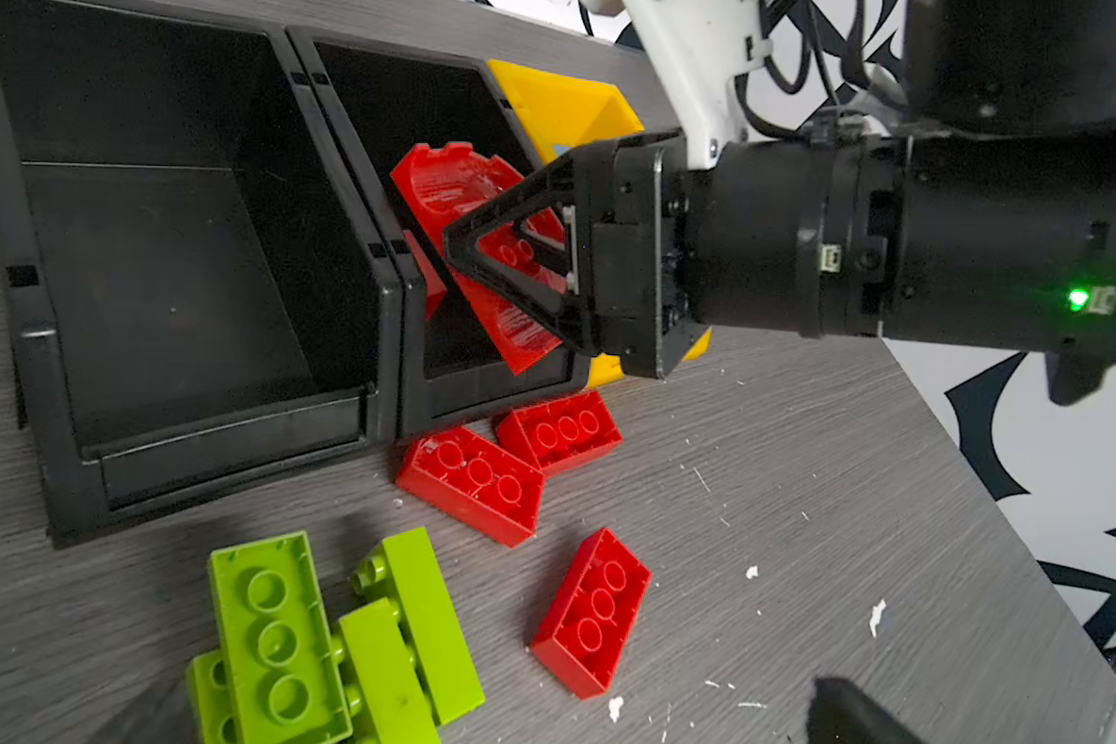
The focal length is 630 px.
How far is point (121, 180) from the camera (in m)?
0.297
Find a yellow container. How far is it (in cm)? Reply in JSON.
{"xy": [574, 111], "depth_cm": 43.7}
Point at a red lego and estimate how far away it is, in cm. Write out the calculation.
Position in the image: (580, 640)
Edges: (562, 681), (628, 550)
Size in pixels = sqrt((628 - 562)^2 + (681 - 550)^2) = 147 px
True size ≈ 6.8 cm
Depth = focal length * true size / size in pixels = 630 * 6.8 / 147 = 29.1 cm
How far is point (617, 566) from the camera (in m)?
0.301
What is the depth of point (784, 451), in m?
0.464
